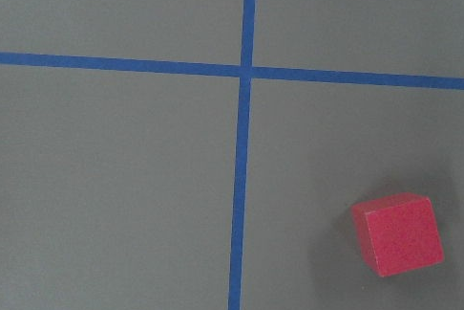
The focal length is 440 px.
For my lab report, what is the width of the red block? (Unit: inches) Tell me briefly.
Approximately 2.4 inches.
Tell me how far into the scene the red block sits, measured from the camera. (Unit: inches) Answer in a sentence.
That's 13.0 inches.
